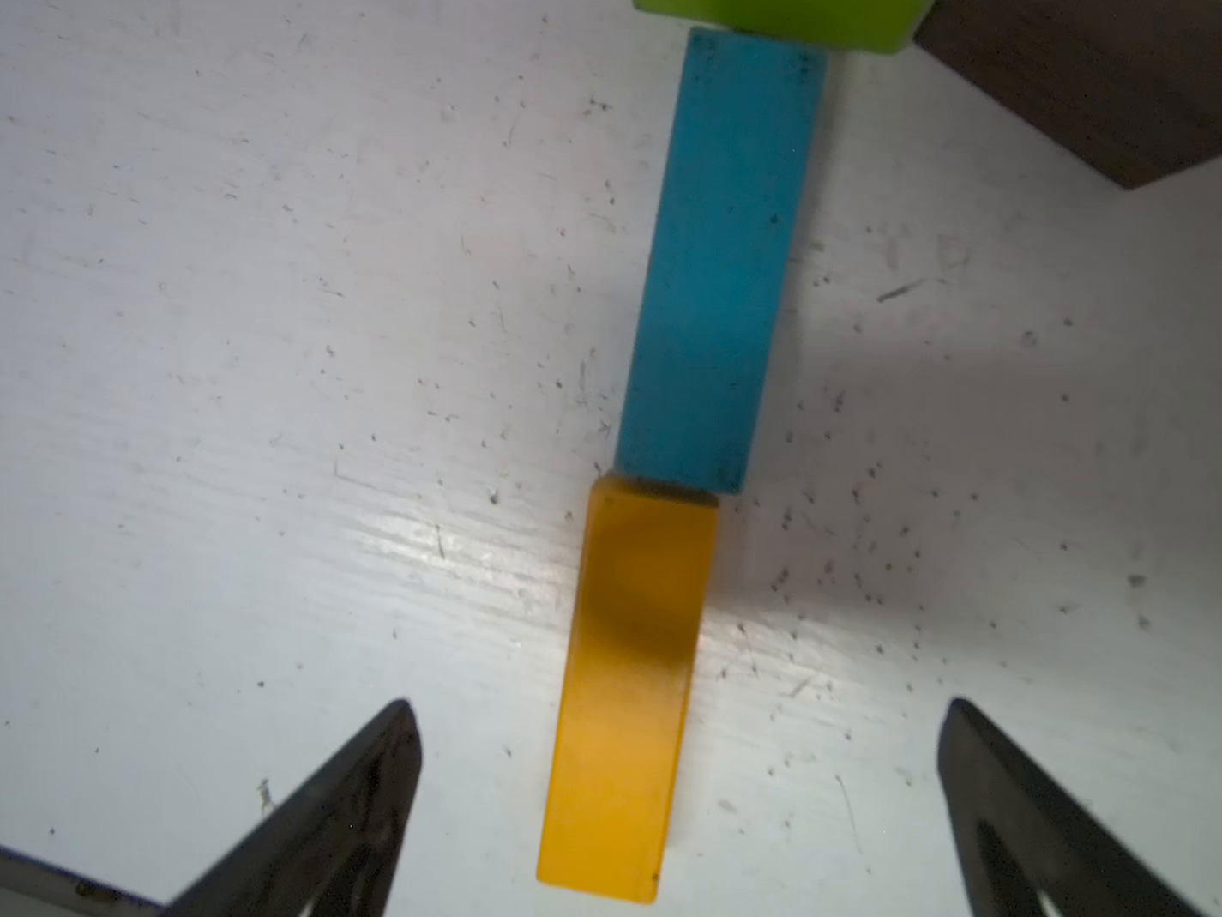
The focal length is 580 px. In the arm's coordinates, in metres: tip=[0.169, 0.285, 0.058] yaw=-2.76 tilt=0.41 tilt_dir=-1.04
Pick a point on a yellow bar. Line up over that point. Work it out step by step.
Yellow bar: pixel (630, 694)
Spot straight below the gripper: (696, 633)
Gap right in the picture ~ -0.015 m
Gap up in the picture ~ -0.013 m
Picture right, in the arm's axes = (cos(yaw), sin(yaw)) = (cos(-2.76), sin(-2.76)) = (-0.928, -0.372)
Picture up, in the arm's axes = (-sin(yaw), cos(yaw)) = (0.372, -0.928)
Move = gap right * picture right + gap up * picture up = -0.015 * (-0.928, -0.372) + (-0.013) * (0.372, -0.928) = (0.009, 0.018) m
Goal = tip + move = (0.169, 0.285) + (0.009, 0.018) = (0.178, 0.303) m
Distance to move = sqrt(0.009**2 + 0.018**2) = 0.02012 m
Already lined up (within 0.02 m)? 0.02012 >= 0.02, so no
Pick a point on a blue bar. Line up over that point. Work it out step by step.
Blue bar: pixel (724, 258)
Spot straight below the gripper: (696, 633)
Gap right in the picture ~ 0.005 m
Gap up in the picture ~ 0.078 m
Picture right, in the arm's axes = (cos(yaw), sin(yaw)) = (cos(-2.76), sin(-2.76)) = (-0.928, -0.372)
Picture up, in the arm's axes = (-sin(yaw), cos(yaw)) = (0.372, -0.928)
Move = gap right * picture right + gap up * picture up = 0.005 * (-0.928, -0.372) + 0.078 * (0.372, -0.928) = (0.024, -0.074) m
Goal = tip + move = (0.169, 0.285) + (0.024, -0.074) = (0.193, 0.211) m
Distance to move = sqrt(0.024**2 + (-0.074)**2) = 0.078 m
Already lined up (within 0.02 m)? 0.078 >= 0.02, so no
